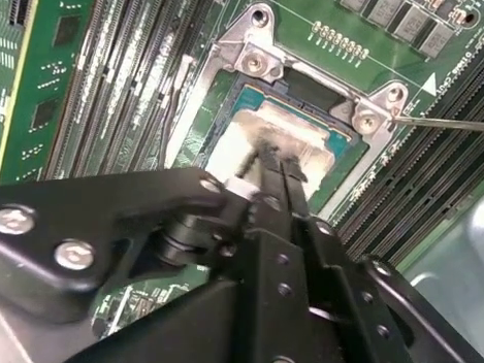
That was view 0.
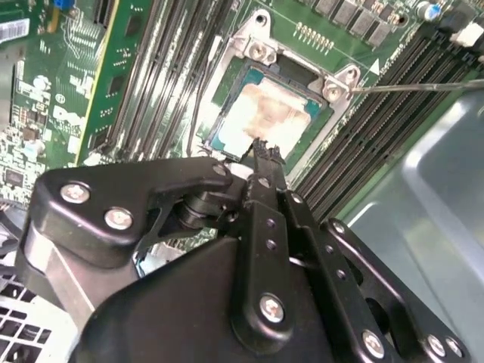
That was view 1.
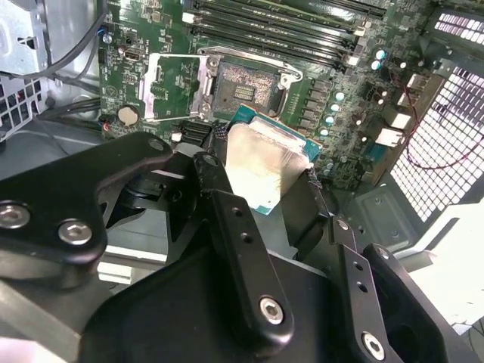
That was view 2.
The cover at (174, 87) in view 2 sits 299 mm from the camera.
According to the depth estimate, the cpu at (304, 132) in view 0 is 150 mm from the camera.
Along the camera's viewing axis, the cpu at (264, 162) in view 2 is 146 mm out.
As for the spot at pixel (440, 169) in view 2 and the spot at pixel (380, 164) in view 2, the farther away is the spot at pixel (380, 164) in view 2.
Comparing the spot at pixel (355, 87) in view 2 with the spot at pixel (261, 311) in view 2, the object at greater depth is the spot at pixel (355, 87) in view 2.
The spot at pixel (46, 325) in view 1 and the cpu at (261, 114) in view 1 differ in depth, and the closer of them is the cpu at (261, 114) in view 1.
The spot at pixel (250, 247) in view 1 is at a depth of 78 mm.
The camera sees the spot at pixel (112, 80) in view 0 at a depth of 147 mm.
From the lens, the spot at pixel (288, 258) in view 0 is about 93 mm away.
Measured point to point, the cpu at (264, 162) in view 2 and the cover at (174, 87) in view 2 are 191 mm apart.
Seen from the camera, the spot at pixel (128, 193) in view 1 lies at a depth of 78 mm.
